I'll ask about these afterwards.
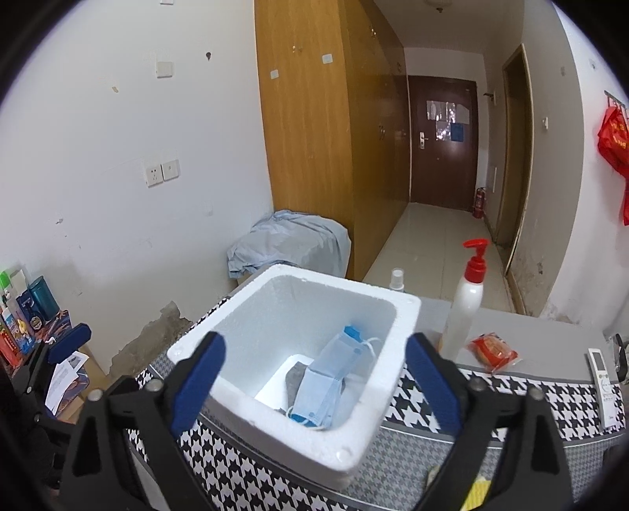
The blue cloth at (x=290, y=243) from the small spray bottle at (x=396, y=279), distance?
99 cm.
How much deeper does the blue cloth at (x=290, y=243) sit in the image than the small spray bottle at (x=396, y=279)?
95 cm.
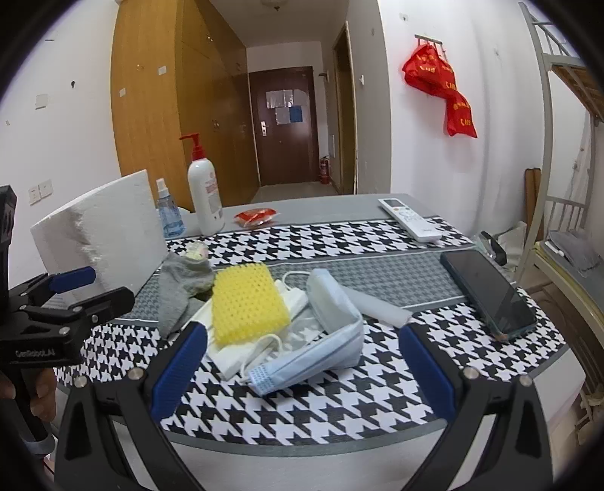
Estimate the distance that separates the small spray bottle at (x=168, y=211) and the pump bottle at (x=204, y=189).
12 cm.
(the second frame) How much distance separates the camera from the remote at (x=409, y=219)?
37 cm.
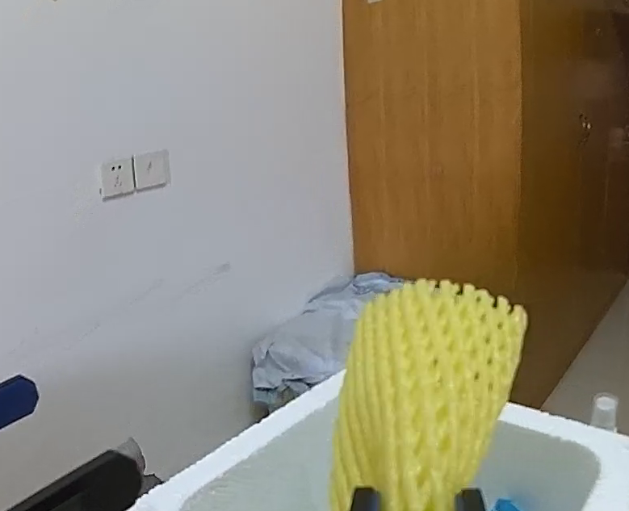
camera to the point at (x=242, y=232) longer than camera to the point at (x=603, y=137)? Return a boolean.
False
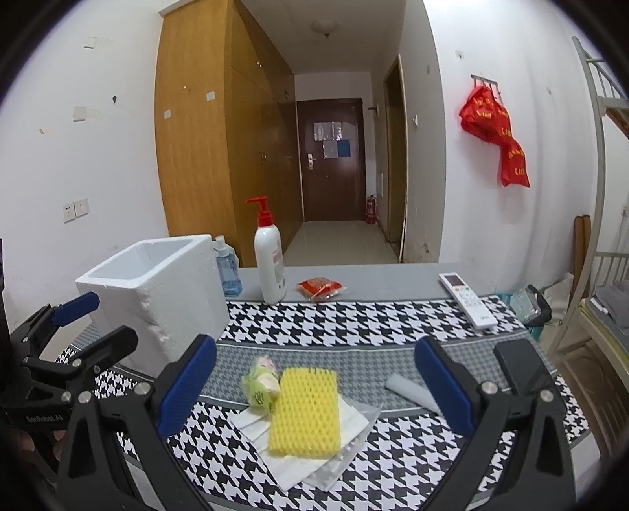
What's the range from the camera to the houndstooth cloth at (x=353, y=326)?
38 cm.
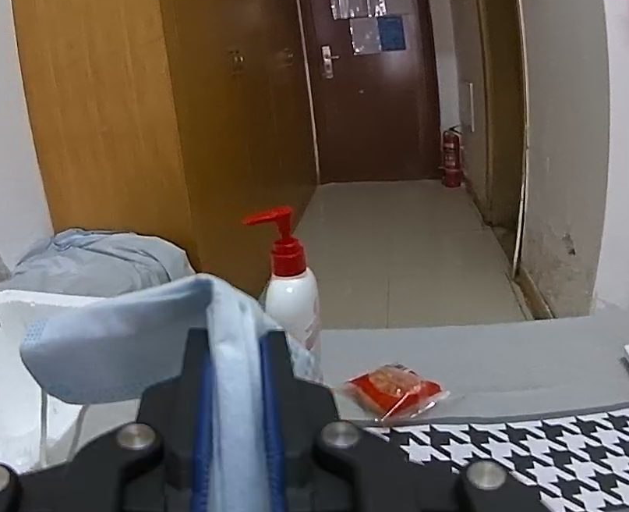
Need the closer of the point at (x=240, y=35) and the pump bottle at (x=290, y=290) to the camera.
The pump bottle at (x=290, y=290).
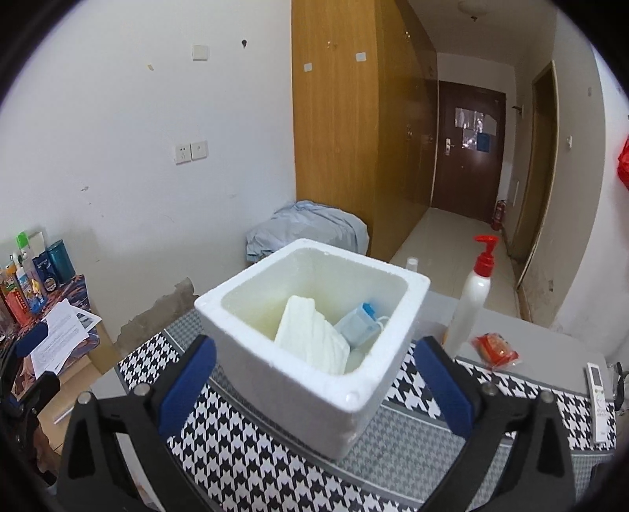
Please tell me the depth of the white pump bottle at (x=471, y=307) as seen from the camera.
27 cm.
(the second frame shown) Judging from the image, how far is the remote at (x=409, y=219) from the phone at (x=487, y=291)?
20 cm.
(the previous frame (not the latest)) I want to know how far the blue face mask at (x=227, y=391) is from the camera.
10 cm.
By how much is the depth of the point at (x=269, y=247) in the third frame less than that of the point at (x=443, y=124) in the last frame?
125 cm.
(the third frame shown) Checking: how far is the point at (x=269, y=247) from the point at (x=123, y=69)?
66 cm.
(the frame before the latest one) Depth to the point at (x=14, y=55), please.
131 cm.
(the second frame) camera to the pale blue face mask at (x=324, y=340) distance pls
15 cm.
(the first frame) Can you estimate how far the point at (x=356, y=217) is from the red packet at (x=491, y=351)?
124 cm.
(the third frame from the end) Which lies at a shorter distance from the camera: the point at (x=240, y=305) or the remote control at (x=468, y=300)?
The remote control at (x=468, y=300).
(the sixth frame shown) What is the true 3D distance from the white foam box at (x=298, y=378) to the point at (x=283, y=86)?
161 cm.
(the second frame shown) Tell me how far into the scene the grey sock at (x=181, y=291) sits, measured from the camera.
23 cm.
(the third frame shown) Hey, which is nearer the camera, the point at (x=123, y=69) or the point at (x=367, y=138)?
The point at (x=123, y=69).
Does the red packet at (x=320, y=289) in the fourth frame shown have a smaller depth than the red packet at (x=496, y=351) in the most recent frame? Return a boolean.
False
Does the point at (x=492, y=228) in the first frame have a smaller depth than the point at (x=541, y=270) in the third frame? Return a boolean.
False
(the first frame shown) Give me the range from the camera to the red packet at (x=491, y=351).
29 cm.
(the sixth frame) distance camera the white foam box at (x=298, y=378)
14 cm.
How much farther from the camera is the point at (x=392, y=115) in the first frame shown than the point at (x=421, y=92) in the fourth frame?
73 cm.
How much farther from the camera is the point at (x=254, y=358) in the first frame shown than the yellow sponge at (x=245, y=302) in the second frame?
6 cm.
